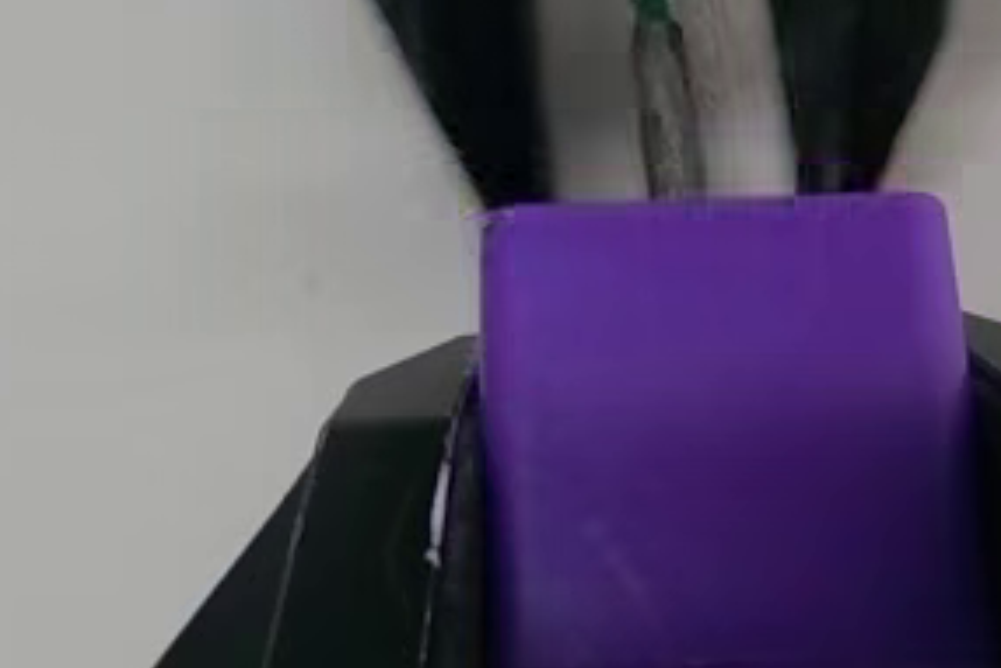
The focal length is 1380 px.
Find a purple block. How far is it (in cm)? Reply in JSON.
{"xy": [719, 452], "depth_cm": 7.9}
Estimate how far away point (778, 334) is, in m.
0.081
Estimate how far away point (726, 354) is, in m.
0.081
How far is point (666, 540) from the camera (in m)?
0.078
